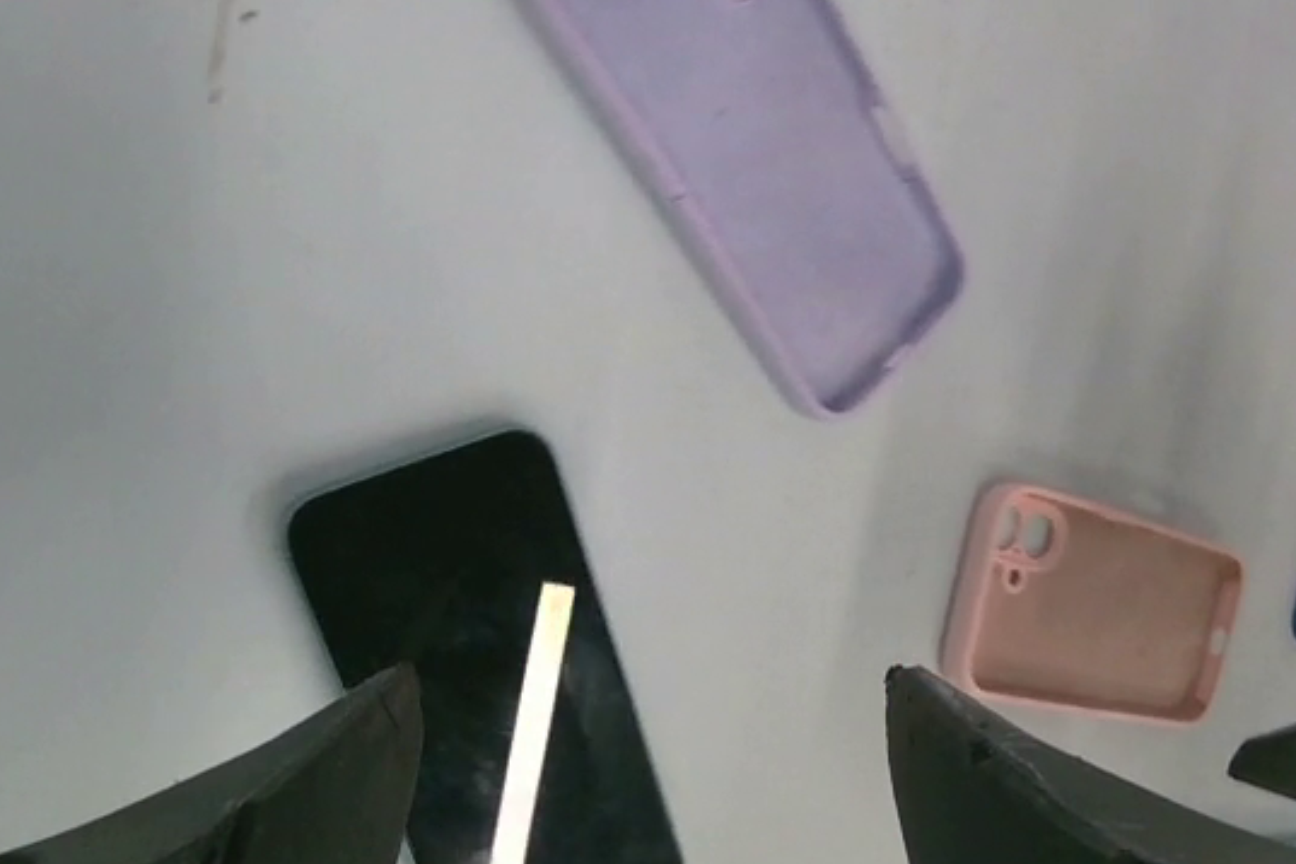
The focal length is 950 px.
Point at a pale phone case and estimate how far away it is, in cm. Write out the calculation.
Pixel: (1089, 606)
Edges: (1071, 709), (1116, 509)
Size in pixels = √((1116 - 1071)² + (709 - 509)²) = 205 px
True size ≈ 7.6 cm
Depth = focal length · true size / size in pixels = 950 · 7.6 / 205 = 35.2 cm
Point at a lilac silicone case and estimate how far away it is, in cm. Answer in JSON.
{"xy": [739, 97], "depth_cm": 25.3}
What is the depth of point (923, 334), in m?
0.292
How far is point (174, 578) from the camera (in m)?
0.210
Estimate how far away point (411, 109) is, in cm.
21.8
